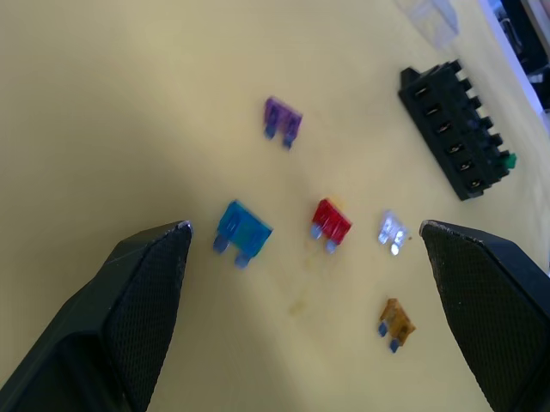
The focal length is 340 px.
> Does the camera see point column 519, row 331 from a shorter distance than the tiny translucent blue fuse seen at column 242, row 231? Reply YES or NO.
YES.
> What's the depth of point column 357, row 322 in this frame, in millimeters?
Approx. 149 millimeters.
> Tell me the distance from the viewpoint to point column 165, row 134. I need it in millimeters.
Approx. 116 millimeters.
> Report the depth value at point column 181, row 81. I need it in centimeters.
Approx. 12.7 centimeters.
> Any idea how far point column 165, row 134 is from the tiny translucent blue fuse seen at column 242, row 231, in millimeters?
Approx. 43 millimeters.
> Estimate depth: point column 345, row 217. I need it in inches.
Approx. 6.0 inches.
